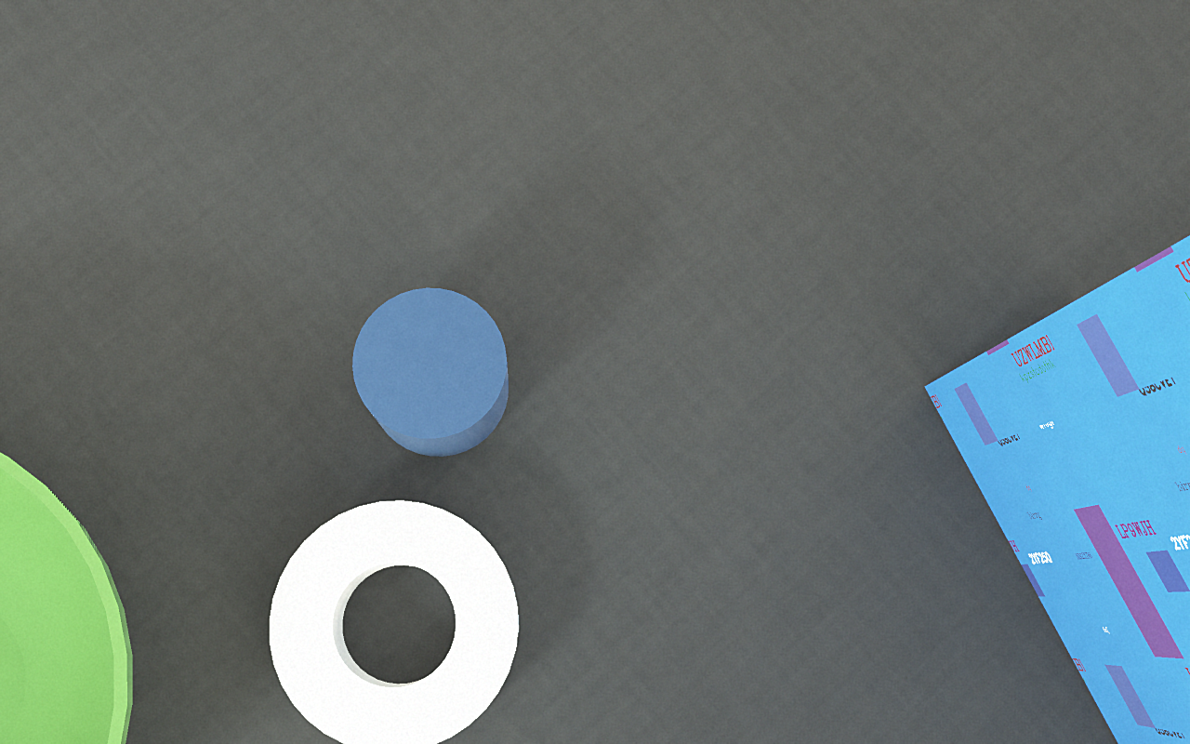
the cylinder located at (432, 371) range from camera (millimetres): 339
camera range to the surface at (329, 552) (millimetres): 349
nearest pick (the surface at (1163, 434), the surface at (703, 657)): surface at (1163, 434)
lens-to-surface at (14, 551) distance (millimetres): 353
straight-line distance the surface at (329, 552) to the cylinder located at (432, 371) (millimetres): 56
